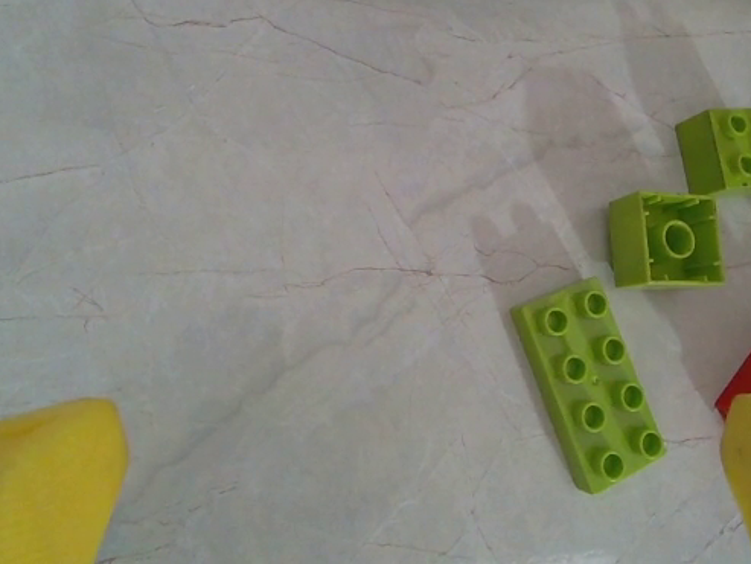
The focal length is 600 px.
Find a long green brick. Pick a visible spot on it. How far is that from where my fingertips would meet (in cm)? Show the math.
Where the fingertips would meet: pixel (422, 429), depth ~ 9.3 cm
Long green brick: pixel (591, 384), depth ~ 19.5 cm
Ahead = object depth - fingertip depth = 19.5 - 9.3 = 10.2 cm
Right of the fingertips ~ 5.6 cm
Down from the fingertips ~ 2.4 cm
Straight-line distance = sqrt(ahead**2 + right**2 + down**2) = sqrt(10.2**2 + 5.6**2 + 2.4**2) = 11.9 cm
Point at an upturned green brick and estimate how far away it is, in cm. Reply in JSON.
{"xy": [666, 240], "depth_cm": 21.1}
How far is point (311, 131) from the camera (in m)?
0.197
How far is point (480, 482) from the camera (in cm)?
18.7
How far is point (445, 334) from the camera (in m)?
0.195
